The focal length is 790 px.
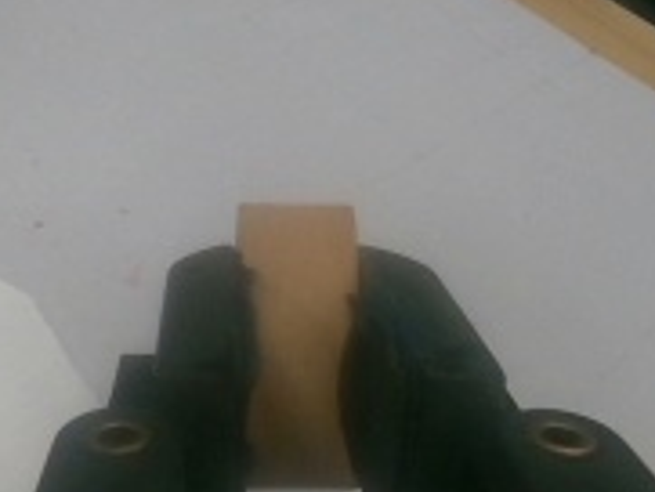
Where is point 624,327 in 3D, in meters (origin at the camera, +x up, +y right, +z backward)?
(-0.033, 0.115, -0.323)

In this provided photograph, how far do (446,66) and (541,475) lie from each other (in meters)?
0.37

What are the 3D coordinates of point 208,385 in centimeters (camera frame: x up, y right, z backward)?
(-1.4, -1.2, -7.5)

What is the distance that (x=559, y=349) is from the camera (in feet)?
1.01

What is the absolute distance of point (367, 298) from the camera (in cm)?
9.4

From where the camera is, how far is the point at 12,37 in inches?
14.00

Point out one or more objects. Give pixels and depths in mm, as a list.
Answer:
- tan block (294, 331): 97 mm

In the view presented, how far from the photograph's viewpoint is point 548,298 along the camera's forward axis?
32.3 cm

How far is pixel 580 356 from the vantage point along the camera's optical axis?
0.31 metres

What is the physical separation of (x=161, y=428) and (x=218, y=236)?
0.24 metres

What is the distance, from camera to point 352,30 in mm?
419

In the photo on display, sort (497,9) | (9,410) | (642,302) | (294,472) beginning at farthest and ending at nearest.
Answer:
(497,9)
(642,302)
(9,410)
(294,472)

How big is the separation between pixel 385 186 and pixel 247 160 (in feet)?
0.20

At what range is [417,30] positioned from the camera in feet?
1.42

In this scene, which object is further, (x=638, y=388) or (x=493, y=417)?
(x=638, y=388)

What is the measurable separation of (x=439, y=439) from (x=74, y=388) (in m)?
0.19

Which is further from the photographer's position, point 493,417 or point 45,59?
point 45,59

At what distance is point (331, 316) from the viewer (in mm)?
99
